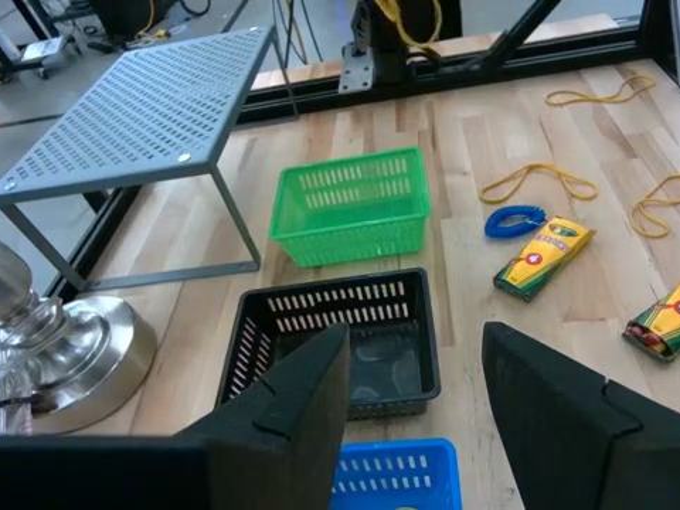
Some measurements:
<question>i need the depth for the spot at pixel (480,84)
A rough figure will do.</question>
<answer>0.66 m</answer>
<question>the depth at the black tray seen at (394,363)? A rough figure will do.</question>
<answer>0.37 m</answer>
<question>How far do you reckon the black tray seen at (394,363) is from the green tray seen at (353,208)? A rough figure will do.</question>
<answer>0.21 m</answer>
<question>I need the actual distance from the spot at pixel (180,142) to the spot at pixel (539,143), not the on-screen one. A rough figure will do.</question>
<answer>0.39 m</answer>
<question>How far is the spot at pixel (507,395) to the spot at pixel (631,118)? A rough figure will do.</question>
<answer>0.57 m</answer>
